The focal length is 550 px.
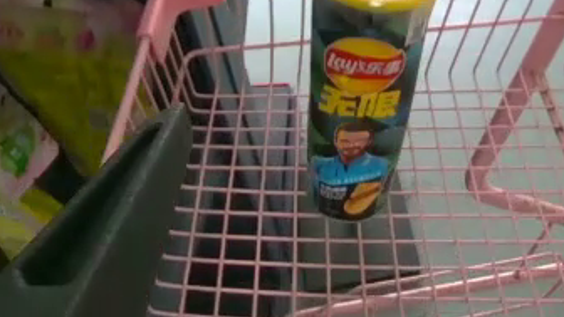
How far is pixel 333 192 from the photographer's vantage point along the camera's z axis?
361 mm

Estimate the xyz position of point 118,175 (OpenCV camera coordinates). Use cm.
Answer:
(-2.8, 0.3, 10.2)

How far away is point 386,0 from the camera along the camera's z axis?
0.24 meters

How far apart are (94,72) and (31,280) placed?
15.54 inches

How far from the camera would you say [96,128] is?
489mm

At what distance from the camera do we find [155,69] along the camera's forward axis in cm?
38.8

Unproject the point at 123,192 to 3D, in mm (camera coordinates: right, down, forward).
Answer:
(-26, 6, 99)

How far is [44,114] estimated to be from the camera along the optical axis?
0.50 m

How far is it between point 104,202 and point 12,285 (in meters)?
0.02

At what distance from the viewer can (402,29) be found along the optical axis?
254 mm

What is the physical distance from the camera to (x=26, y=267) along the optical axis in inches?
3.33

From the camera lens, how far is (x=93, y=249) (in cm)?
8.7

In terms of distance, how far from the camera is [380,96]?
11.46 inches

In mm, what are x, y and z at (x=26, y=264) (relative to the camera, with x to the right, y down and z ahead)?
(-36, 15, 85)
